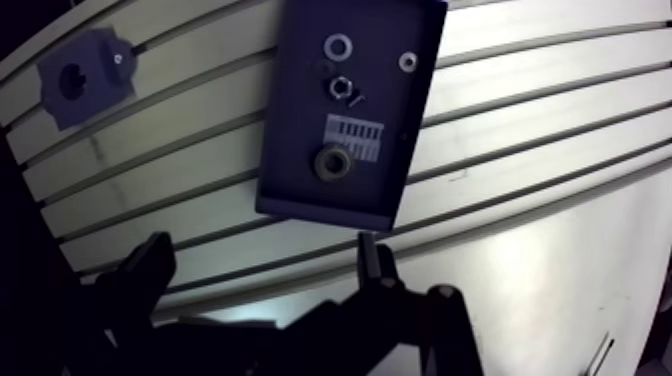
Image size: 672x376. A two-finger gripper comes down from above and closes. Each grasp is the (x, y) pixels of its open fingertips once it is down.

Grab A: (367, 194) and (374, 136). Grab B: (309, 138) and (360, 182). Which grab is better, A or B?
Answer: B

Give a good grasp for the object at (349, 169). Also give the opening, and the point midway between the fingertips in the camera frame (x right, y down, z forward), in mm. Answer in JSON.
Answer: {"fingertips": [[330, 185], [341, 136]], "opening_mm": 47, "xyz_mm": [3, -33, 340]}

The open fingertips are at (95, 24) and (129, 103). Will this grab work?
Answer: Yes

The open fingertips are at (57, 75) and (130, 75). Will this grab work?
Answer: No

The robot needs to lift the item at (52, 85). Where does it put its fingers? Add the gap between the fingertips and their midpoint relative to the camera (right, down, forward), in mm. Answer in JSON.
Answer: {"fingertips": [[76, 35], [108, 115]], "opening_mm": 90, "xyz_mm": [-230, -118, 300]}

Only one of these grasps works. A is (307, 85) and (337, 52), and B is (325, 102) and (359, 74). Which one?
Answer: B

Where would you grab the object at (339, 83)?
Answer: [[311, 111], [375, 67]]

